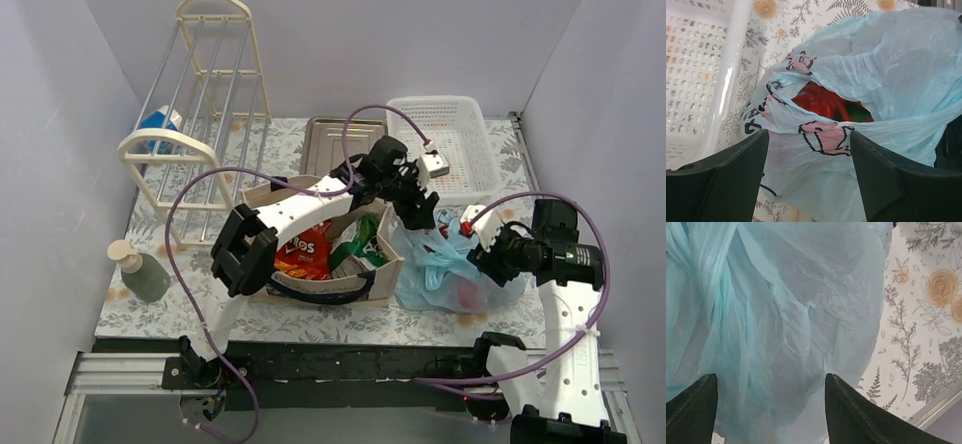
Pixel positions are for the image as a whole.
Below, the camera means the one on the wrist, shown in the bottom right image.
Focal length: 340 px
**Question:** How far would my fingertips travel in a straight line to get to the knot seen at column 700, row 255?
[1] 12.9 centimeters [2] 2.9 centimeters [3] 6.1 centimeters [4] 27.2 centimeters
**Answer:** 3

